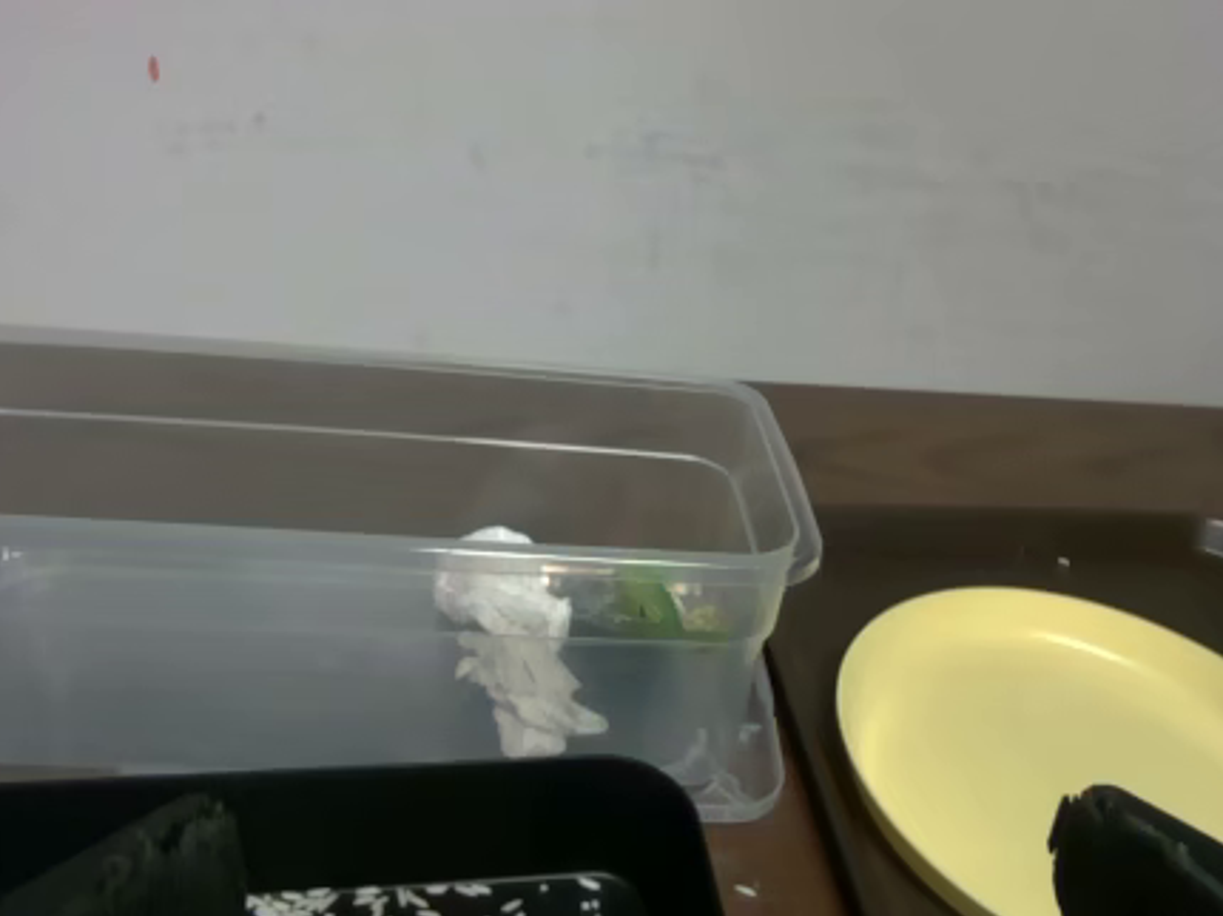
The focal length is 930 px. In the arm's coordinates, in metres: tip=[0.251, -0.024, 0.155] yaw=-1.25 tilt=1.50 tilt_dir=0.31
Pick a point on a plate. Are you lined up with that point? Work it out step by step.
Plate: pixel (1025, 695)
Spot straight below the gripper: below the picture
Error right in the picture ≈ 0.171 m
Error up in the picture ≈ 0.214 m
Picture right, in the arm's axes = (cos(yaw), sin(yaw)) = (cos(-1.25), sin(-1.25)) = (0.315, -0.949)
Picture up, in the arm's axes = (-sin(yaw), cos(yaw)) = (0.949, 0.315)
Move = error right * picture right + error up * picture up = 0.171 * (0.315, -0.949) + 0.214 * (0.949, 0.315) = (0.257, -0.095) m
Goal = tip + move = (0.251, -0.024) + (0.257, -0.095) = (0.508, -0.119) m
Distance to move = sqrt(0.257^2 + (-0.095)^2) = 0.274 m
Lined up (within 0.02 m)? 0.274 >= 0.02, so no
